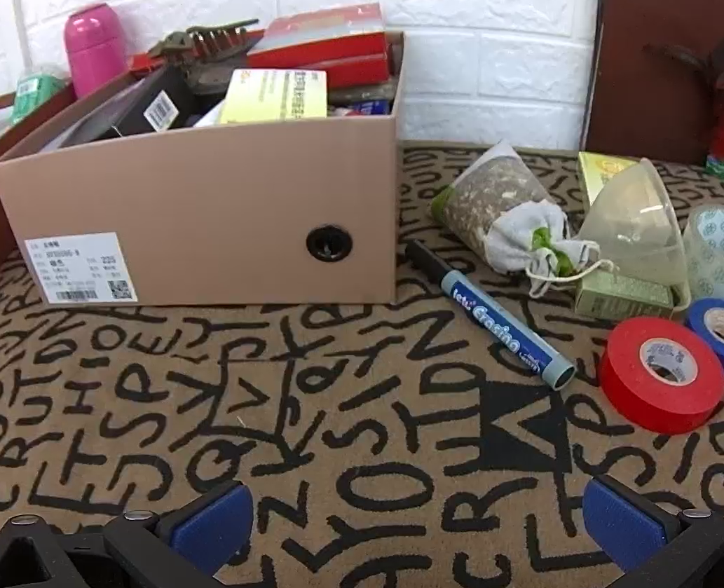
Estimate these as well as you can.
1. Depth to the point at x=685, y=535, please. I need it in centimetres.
about 7.4 centimetres
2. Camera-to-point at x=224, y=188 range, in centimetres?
about 28.4 centimetres
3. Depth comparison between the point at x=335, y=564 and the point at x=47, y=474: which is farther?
the point at x=47, y=474
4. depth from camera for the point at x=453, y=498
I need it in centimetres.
about 21.9 centimetres
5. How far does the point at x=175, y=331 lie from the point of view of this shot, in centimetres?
about 32.2 centimetres
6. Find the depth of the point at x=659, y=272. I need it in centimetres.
about 29.3 centimetres
